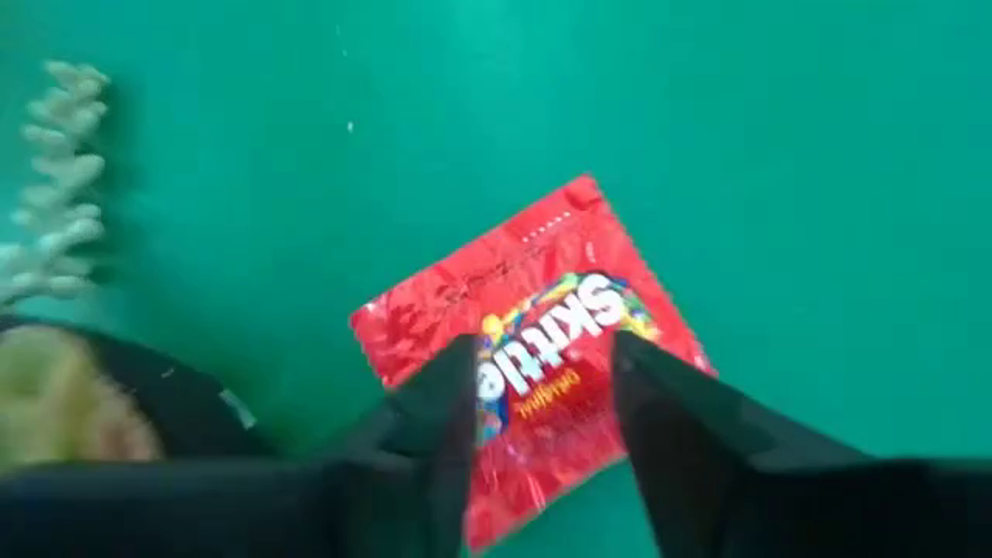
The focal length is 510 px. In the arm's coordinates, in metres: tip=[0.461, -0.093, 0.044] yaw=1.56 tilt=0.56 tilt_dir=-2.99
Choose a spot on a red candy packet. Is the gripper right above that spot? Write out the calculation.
Red candy packet: pixel (527, 365)
Going straight down, the gripper lands at: (542, 361)
Gap right in the picture ≈ -0.003 m
Gap up in the picture ≈ -0.001 m
Picture right, in the arm's axes = (cos(yaw), sin(yaw)) = (cos(1.56), sin(1.56)) = (0.011, 1.000)
Picture up, in the arm's axes = (-sin(yaw), cos(yaw)) = (-1.000, 0.011)
Move = gap right · picture right + gap up · picture up = -0.003 · (0.011, 1.000) + (-0.001) · (-1.000, 0.011) = (0.001, -0.003) m
Target = tip + move = (0.461, -0.093) + (0.001, -0.003) = (0.462, -0.096) m
Length of the move = √(0.001² + (-0.003)²) = 0.003 m
Lined up (within 0.02 m)? 0.003 < 0.02, so yes
